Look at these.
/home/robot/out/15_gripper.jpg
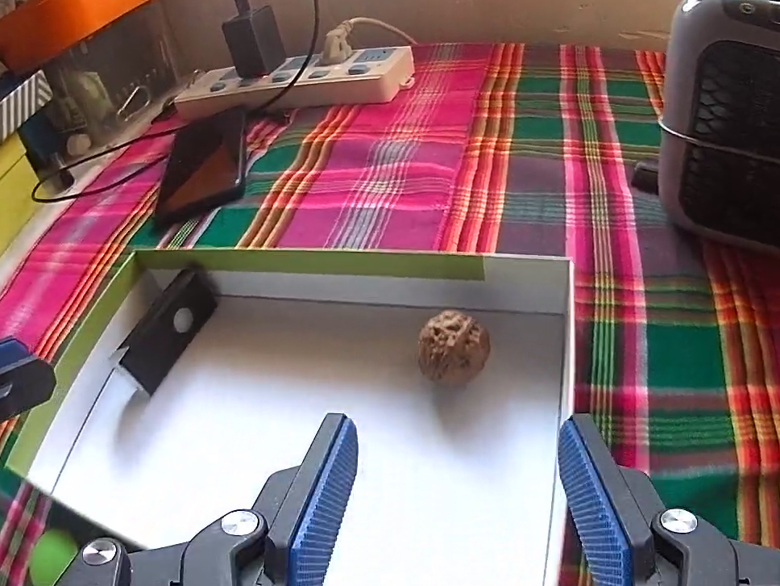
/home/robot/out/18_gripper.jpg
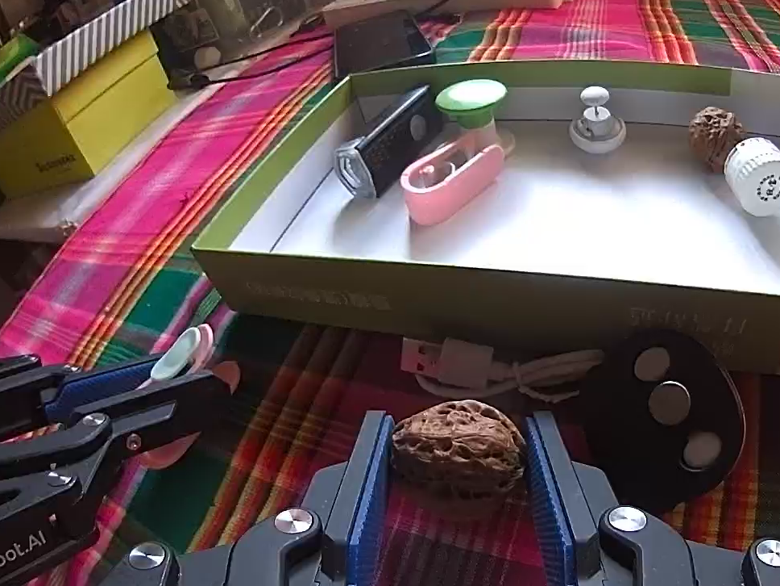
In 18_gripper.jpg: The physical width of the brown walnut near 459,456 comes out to 29 millimetres.
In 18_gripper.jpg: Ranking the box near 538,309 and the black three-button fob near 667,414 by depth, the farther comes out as the box.
